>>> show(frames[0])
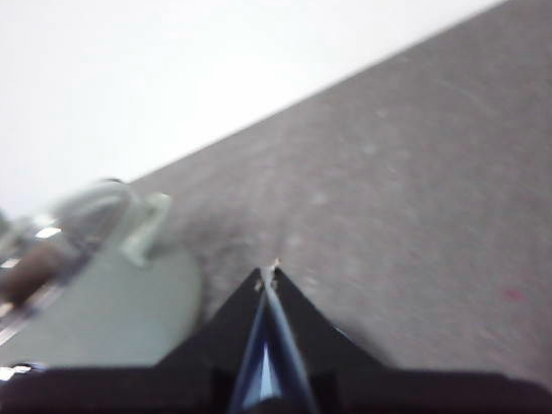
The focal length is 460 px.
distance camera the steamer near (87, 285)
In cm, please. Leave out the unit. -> 34.0
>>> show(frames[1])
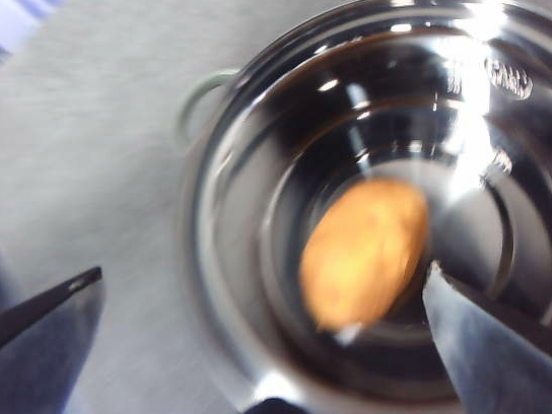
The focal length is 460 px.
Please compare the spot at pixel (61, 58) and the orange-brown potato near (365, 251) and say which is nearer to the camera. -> orange-brown potato near (365, 251)
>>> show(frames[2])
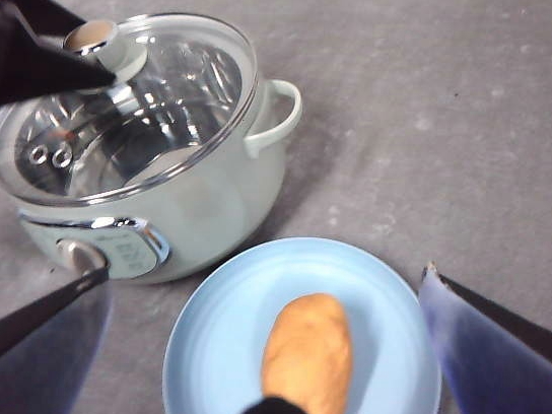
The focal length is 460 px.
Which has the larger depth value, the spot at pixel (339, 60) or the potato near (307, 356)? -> spot at pixel (339, 60)
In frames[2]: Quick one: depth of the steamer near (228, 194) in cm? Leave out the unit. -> 36.4
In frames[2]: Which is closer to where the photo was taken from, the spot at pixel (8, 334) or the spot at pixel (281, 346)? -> spot at pixel (8, 334)
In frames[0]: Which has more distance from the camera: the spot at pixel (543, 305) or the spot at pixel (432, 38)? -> spot at pixel (432, 38)
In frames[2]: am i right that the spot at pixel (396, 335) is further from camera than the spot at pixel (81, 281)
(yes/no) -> Yes
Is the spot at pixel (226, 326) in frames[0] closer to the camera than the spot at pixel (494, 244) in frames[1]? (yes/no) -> Yes
